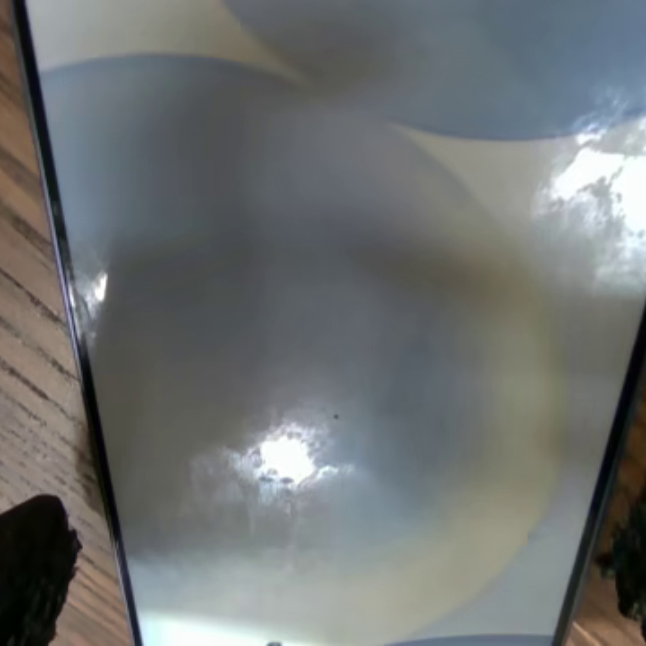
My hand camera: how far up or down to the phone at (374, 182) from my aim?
Up by 5.8 centimetres.
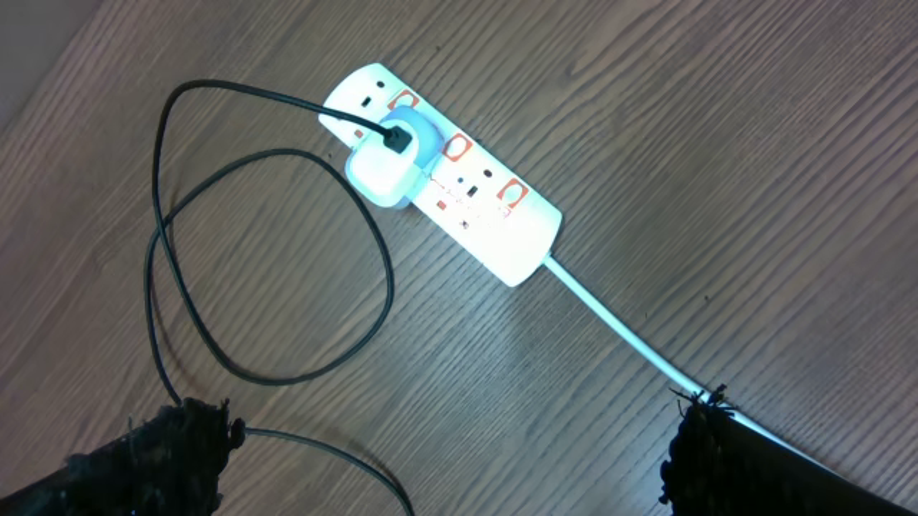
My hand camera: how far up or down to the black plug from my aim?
Up by 1.3 centimetres.
